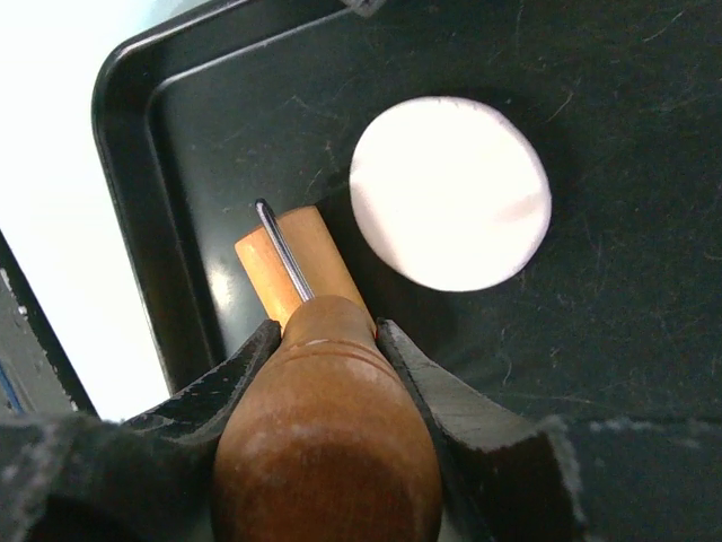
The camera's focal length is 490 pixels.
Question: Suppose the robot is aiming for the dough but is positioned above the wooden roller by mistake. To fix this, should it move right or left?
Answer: right

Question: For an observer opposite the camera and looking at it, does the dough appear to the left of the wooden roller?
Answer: yes

